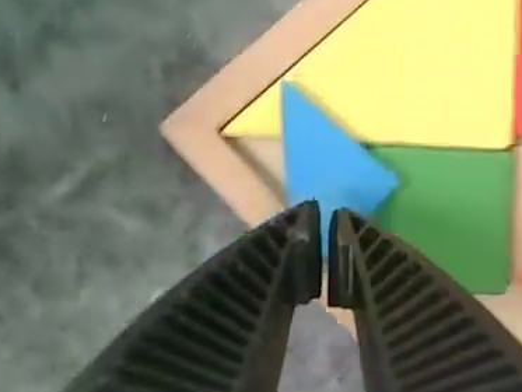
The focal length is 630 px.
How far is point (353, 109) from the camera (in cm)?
15.1
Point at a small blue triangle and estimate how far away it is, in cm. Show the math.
Position in the image: (329, 170)
Edge pixels: (287, 194), (344, 130)
Apparent span = sqrt((344 - 287)^2 + (194 - 130)^2) = 86 px
Real span: about 2.0 cm
Depth = focal length * real span / apparent span = 630 * 2.0 / 86 = 14.7 cm
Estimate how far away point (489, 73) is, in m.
0.155
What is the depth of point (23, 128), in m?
0.156
